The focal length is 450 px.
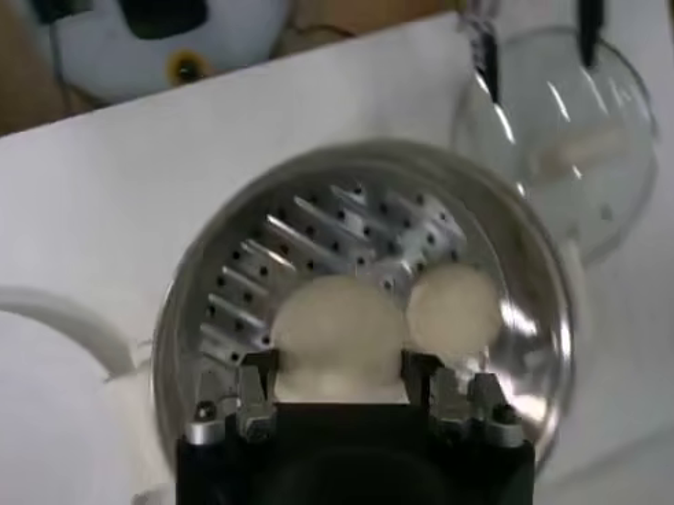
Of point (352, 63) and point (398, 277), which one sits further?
point (352, 63)

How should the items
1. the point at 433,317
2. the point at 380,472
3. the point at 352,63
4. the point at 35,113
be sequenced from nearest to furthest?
1. the point at 380,472
2. the point at 433,317
3. the point at 352,63
4. the point at 35,113

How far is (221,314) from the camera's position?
340 millimetres

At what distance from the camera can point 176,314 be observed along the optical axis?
29.3 centimetres

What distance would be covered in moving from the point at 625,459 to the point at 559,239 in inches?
12.32

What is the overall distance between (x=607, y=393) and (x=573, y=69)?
420 mm

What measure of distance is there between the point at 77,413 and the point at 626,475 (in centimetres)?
66.1

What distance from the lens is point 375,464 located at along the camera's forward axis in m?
0.130

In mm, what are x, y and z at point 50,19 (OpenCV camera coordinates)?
(-563, -456, 852)

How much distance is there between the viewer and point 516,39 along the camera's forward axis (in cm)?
54.2

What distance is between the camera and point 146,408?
0.914 feet

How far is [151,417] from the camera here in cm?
27.8

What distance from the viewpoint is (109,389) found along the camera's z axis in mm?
286

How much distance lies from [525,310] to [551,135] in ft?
0.927

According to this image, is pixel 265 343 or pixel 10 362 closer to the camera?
pixel 265 343

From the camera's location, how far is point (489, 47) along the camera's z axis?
379 millimetres

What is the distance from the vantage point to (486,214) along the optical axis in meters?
0.369

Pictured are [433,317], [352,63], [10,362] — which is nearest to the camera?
[433,317]

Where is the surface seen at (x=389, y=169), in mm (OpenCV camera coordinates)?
(41, -66, 361)

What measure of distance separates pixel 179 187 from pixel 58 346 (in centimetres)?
19.5

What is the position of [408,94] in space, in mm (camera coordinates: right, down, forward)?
(81, -182, 519)

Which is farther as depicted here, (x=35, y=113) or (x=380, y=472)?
(x=35, y=113)

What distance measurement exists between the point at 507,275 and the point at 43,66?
114.9 centimetres
